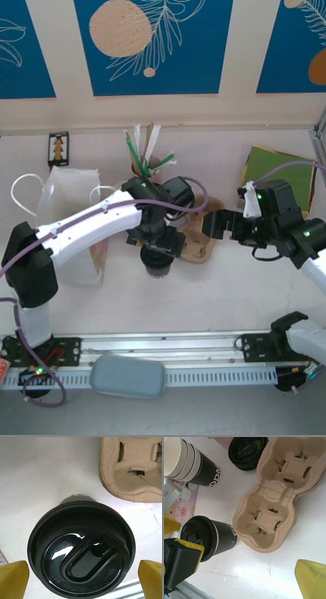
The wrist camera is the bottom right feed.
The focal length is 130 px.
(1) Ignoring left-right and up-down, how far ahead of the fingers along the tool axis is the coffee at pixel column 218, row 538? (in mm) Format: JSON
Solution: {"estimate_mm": 125}
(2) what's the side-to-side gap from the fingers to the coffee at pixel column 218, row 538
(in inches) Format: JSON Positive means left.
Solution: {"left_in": 0.8}
